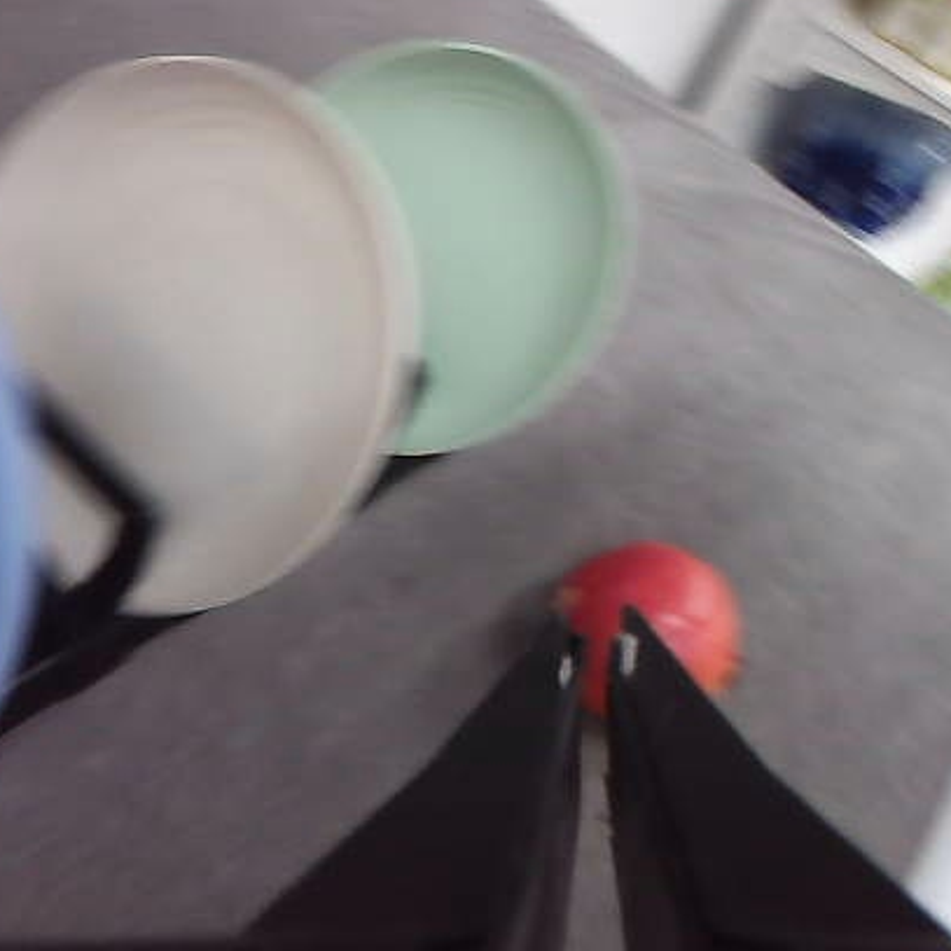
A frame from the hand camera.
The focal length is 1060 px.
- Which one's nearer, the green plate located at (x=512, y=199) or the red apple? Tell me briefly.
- That would be the red apple.
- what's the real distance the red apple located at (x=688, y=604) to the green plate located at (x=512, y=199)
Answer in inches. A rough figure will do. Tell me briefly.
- That's roughly 9 inches.
